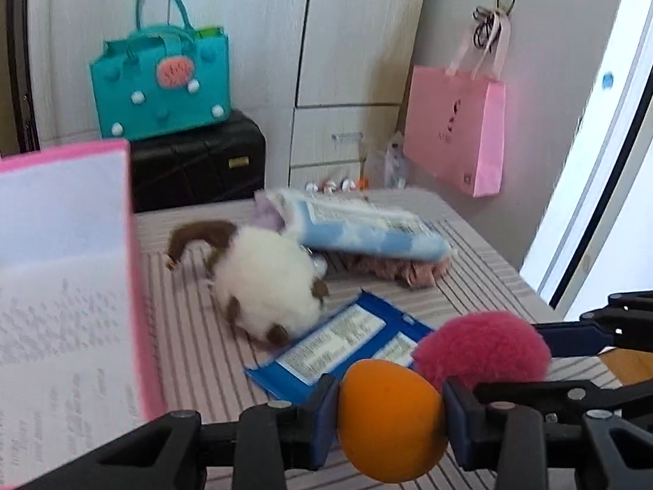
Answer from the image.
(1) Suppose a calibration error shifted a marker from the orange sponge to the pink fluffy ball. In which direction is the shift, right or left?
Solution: right
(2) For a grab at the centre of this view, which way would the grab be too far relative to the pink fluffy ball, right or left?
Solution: left
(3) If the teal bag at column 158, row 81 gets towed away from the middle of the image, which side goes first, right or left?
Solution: left
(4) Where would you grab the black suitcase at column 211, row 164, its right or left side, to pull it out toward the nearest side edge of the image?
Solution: left
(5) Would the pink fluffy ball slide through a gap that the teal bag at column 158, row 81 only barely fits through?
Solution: yes
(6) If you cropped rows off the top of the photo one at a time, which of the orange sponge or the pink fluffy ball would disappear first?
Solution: the pink fluffy ball
